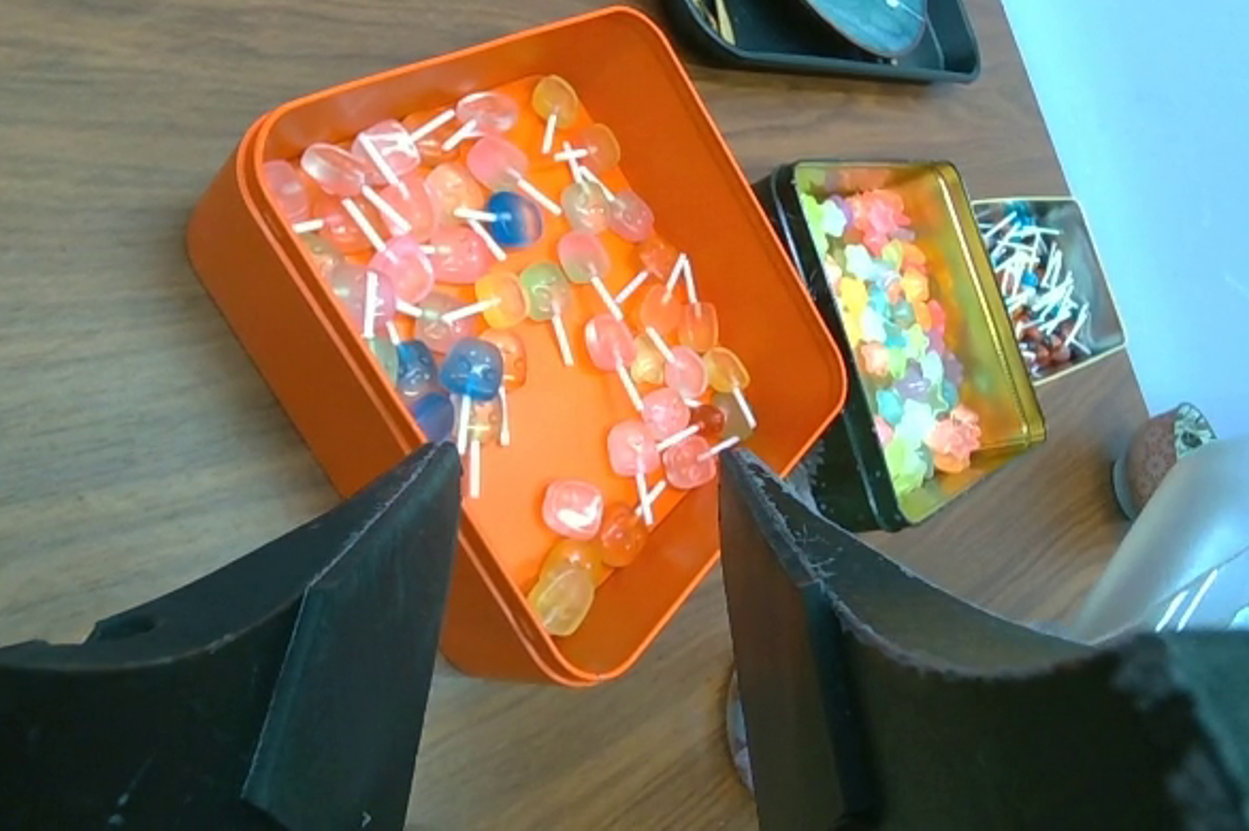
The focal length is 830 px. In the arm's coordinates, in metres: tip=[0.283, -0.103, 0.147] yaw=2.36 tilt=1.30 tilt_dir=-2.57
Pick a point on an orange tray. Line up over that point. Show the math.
Orange tray: pixel (627, 75)
Spot straight below the gripper: (322, 545)
Gap right in the image ≈ 0.086 m
Gap up in the image ≈ 0.193 m
Image right, in the arm's axes = (cos(yaw), sin(yaw)) = (cos(2.36), sin(2.36)) = (-0.710, 0.704)
Image up, in the arm's axes = (-sin(yaw), cos(yaw)) = (-0.704, -0.710)
Move = gap right × image right + gap up × image up = 0.086 × (-0.710, 0.704) + 0.193 × (-0.704, -0.710) = (-0.197, -0.076) m
New position = tip + move = (0.283, -0.103) + (-0.197, -0.076) = (0.086, -0.179) m
Length of the move = √((-0.197)² + (-0.076)²) = 0.211 m
Lined up before the move (within 0.02 m)? 0.211 ≥ 0.02, so no
